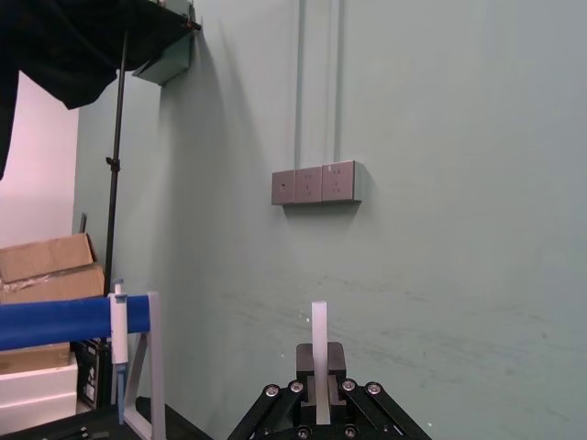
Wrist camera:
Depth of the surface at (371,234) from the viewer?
Looks like 78.4 cm.
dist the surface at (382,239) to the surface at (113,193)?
My estimate is 85.2 cm.
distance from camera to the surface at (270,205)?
101.8 cm or so.
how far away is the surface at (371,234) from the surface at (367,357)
About 26.7 cm.
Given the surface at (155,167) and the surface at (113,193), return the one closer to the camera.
I'd say the surface at (113,193).
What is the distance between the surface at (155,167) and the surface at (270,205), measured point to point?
Best guess: 76.6 cm.
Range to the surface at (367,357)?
About 77.5 cm.
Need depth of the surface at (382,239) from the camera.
76.3 cm or so.
